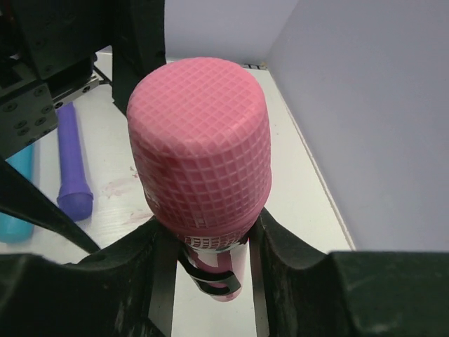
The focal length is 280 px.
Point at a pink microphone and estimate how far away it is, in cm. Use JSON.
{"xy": [198, 126], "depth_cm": 7.3}
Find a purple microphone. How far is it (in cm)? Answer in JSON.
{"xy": [75, 198], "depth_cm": 39.8}
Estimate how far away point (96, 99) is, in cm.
54.8
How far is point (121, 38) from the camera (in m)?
0.14
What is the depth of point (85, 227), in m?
0.42
